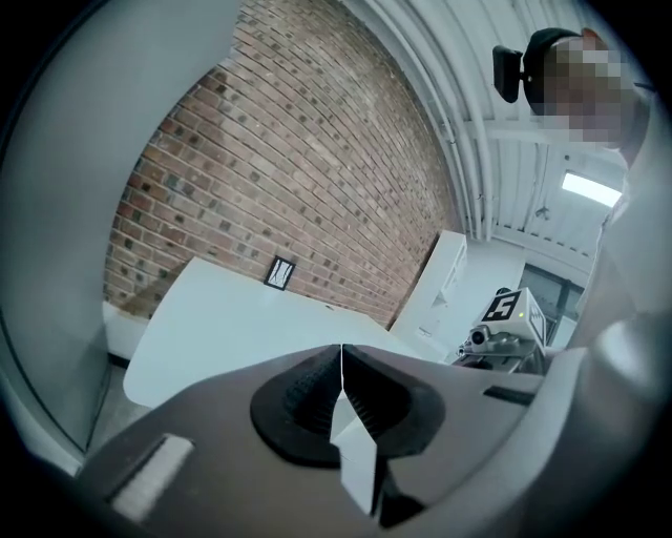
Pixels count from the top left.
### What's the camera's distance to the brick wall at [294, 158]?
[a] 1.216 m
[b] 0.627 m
b

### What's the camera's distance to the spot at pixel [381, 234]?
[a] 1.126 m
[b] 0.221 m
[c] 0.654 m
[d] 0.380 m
a

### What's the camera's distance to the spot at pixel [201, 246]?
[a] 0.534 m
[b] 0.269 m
a

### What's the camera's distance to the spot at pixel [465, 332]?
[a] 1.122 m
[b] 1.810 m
b

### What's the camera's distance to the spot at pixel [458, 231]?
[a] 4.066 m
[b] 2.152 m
b

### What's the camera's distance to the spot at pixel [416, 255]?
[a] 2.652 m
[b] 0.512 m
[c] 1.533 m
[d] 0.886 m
c

